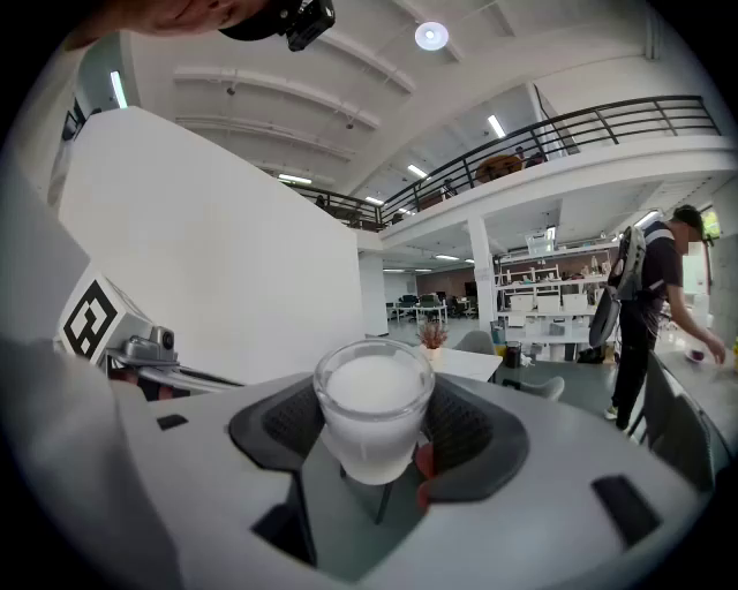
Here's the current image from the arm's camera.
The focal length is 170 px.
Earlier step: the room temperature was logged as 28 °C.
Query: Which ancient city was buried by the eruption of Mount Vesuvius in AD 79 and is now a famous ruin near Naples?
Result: Pompeii was buried by the eruption of Mount Vesuvius in AD 79.
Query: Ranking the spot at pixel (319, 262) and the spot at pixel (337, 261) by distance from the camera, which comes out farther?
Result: The spot at pixel (337, 261)
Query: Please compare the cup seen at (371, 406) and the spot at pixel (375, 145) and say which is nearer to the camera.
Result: The cup seen at (371, 406)
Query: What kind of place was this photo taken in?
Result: A large indoor workspace with a balcony
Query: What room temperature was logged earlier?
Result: The room temperature logged earlier was 28 °C.
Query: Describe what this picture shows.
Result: A gripper holds a clear glass containing a white substance in a big open room, while a person wearing a backpack reaches toward a table on the right.
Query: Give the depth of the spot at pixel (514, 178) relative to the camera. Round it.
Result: 1.8 meters
